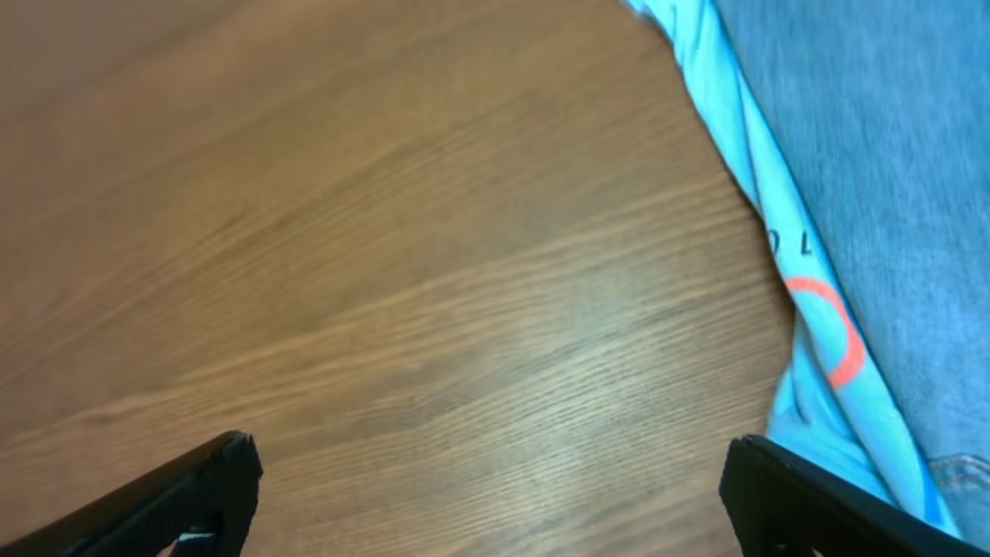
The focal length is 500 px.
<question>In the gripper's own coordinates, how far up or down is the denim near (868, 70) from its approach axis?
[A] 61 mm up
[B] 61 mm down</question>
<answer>A</answer>
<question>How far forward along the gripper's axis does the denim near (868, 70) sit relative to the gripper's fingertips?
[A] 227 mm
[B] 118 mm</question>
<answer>A</answer>
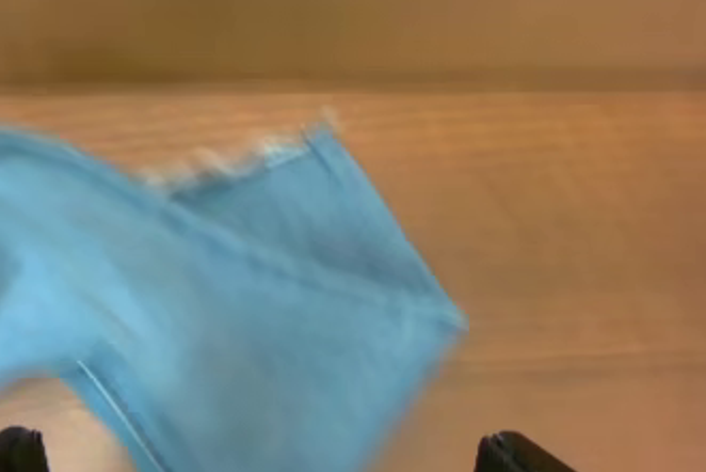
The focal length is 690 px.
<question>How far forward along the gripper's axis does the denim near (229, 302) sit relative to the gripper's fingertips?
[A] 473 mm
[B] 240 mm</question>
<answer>B</answer>
